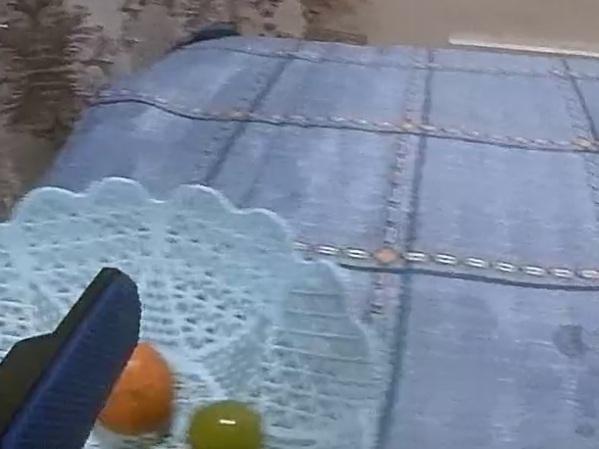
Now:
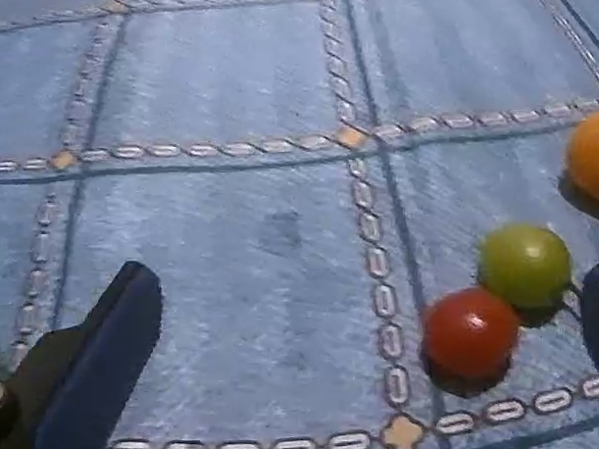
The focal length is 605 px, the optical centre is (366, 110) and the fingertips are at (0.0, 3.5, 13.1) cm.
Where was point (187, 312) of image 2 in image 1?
[505, 389]
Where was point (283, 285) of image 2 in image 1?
[573, 378]
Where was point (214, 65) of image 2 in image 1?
[505, 196]
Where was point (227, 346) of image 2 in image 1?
[536, 417]
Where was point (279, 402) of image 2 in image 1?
out of view
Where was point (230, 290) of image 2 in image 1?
[537, 377]
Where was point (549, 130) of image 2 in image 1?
out of view
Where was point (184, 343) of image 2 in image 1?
[504, 412]
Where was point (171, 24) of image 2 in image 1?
[463, 153]
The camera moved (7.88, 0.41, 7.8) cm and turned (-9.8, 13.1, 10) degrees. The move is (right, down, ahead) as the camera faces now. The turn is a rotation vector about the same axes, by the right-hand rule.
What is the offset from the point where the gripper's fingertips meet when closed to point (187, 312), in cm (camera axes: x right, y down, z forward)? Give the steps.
Match in image 1: (505, 389)
Lens distortion: too large to triangulate
Depth by eye ≈ 18.9 cm
Right of the camera ≈ -6.0 cm
Down from the camera ≈ 6.8 cm
Offset = (right, down, depth) - fingertips = (-6.0, 6.8, 18.9) - (0.0, 3.5, 13.1) = (-6.0, 3.3, 5.8) cm
Between the fingers? no
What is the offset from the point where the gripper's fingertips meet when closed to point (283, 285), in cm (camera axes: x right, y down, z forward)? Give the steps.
Match in image 1: (573, 378)
Lens distortion: too large to triangulate
Depth by eye ≈ 20.0 cm
Right of the camera ≈ -2.8 cm
Down from the camera ≈ 6.0 cm
Offset = (right, down, depth) - fingertips = (-2.8, 6.0, 20.0) - (0.0, 3.5, 13.1) = (-2.8, 2.5, 6.9) cm
Between the fingers? no
